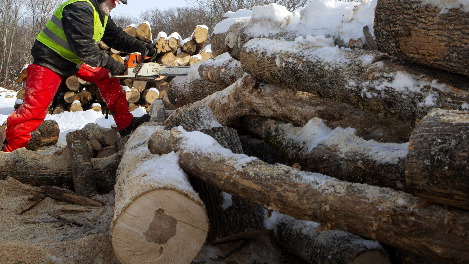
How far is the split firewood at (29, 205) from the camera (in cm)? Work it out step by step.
Opposite edges: (16, 213), (42, 194)
True span ≈ 27.4 cm
Span in pixels = sqrt((42 - 16)^2 + (213 - 194)^2) = 32 px
Focal length ≈ 330 px
Distance = focal length * true span / span in pixels = 330 * 27.4 / 32 = 282.6 cm
